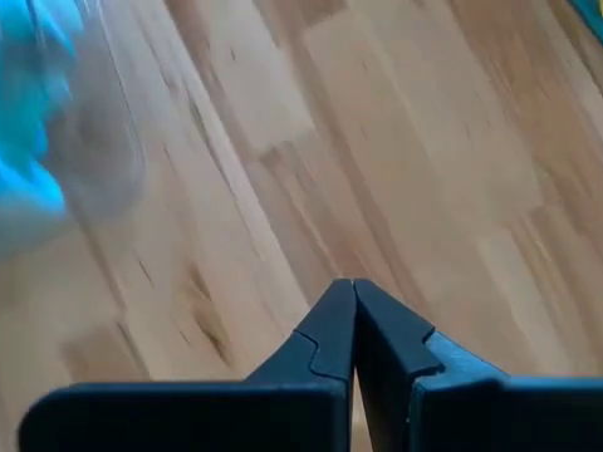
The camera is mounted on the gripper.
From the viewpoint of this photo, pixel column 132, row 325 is 21.8 centimeters away.
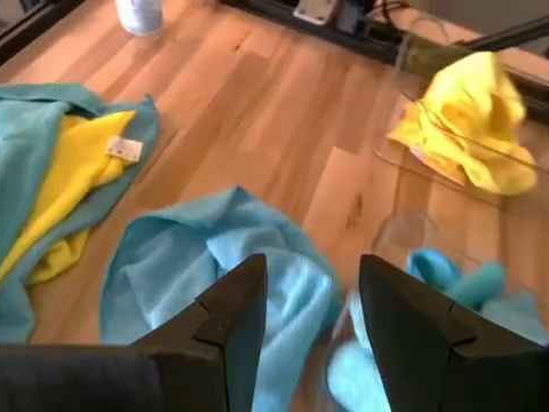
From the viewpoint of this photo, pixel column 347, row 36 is 56.2 centimeters away.
